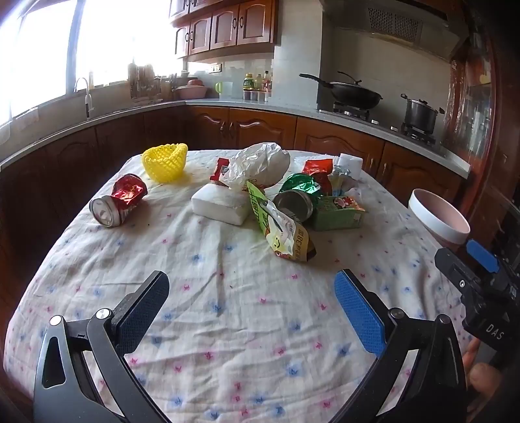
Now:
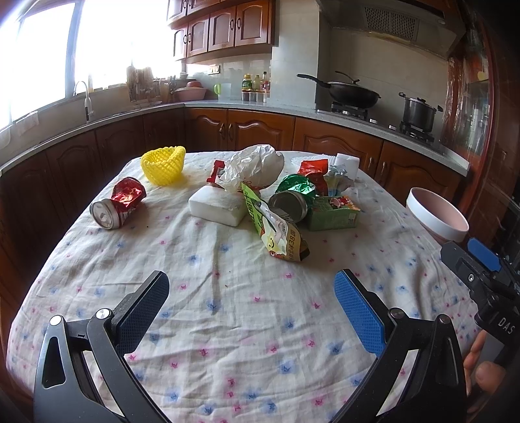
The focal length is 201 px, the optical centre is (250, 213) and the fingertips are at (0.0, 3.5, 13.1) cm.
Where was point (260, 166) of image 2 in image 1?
[266, 164]
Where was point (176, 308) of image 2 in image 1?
[180, 310]
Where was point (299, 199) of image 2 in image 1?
[305, 198]
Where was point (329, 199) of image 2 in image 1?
[334, 199]
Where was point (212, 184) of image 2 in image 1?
[216, 181]
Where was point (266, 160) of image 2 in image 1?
[272, 159]
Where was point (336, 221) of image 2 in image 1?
[341, 222]
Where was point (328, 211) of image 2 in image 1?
[333, 211]
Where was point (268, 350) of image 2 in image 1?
[275, 353]
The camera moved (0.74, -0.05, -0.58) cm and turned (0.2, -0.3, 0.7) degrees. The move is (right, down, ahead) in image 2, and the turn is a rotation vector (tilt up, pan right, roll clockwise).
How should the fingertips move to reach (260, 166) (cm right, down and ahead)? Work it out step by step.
Same point in image 1: (266, 164)
Lens distortion: small
Corrected for the turn = (266, 164) rotated by (-0.2, 0.3, -0.7) degrees = (266, 165)
Parallax in x = 266 - 260 = 6 px, too small to triangulate
Depth ≈ 23.9 cm
Right of the camera ≈ 1.3 cm
Down from the camera ≈ -5.7 cm
Offset = (right, down, depth) - fingertips = (1.3, -5.7, 23.9) - (0.0, 3.5, 13.1) = (1.3, -9.2, 10.8) cm
Is that point where the fingertips would close? no
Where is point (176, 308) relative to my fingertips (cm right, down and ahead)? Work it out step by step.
Same point in image 1: (180, 310)
Lens distortion: too large to triangulate
Depth ≈ 16.8 cm
Right of the camera ≈ -7.0 cm
Down from the camera ≈ 9.1 cm
Offset = (right, down, depth) - fingertips = (-7.0, 9.1, 16.8) - (0.0, 3.5, 13.1) = (-7.0, 5.6, 3.7) cm
Is that point where the fingertips would close? no
